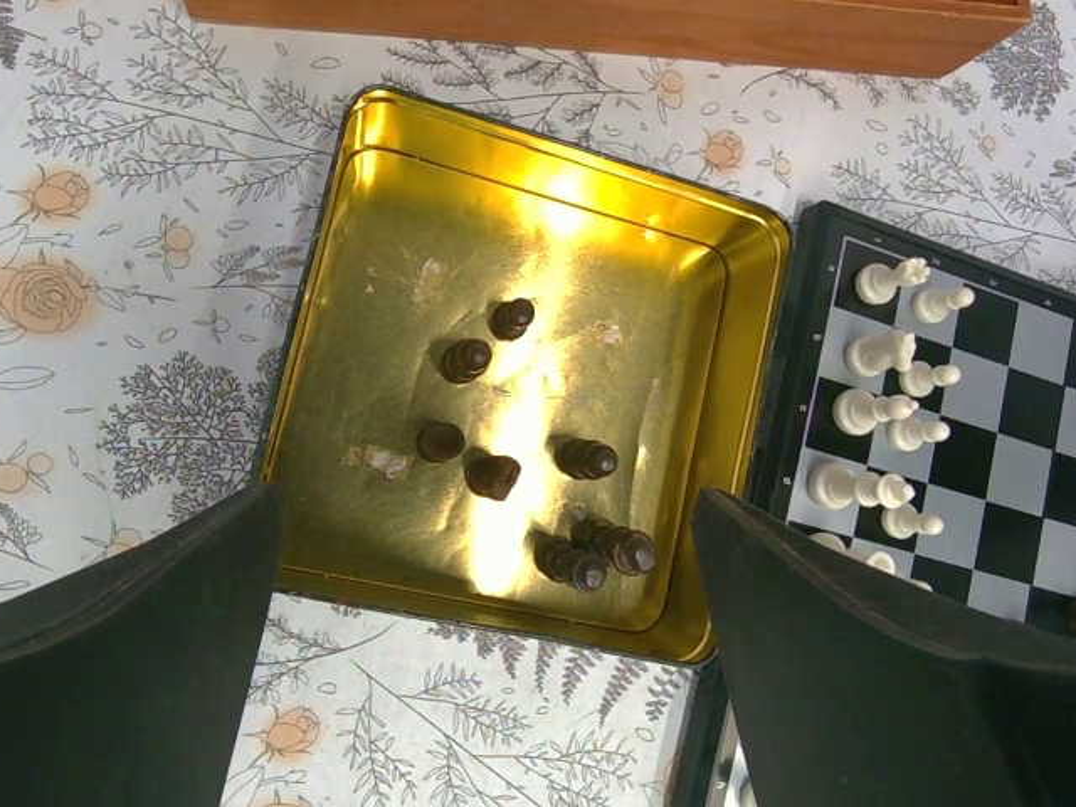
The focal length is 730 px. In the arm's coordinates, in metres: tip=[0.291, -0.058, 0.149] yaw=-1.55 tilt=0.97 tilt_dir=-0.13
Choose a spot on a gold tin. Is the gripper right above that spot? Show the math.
Gold tin: pixel (399, 185)
Spot straight below the gripper: (420, 487)
Gap right in the picture ≈ -0.010 m
Gap up in the picture ≈ 0.120 m
Picture right, in the arm's axes = (cos(yaw), sin(yaw)) = (cos(-1.55), sin(-1.55)) = (0.021, -1.000)
Picture up, in the arm's axes = (-sin(yaw), cos(yaw)) = (1.000, 0.021)
Move = gap right × picture right + gap up × picture up = -0.010 × (0.021, -1.000) + 0.120 × (1.000, 0.021) = (0.120, 0.013) m
New position = tip + move = (0.291, -0.058) + (0.120, 0.013) = (0.411, -0.045) m
Distance to move = √(0.120² + 0.013²) = 0.121 m
Lined up (within 0.02 m)? 0.121 ≥ 0.02, so no
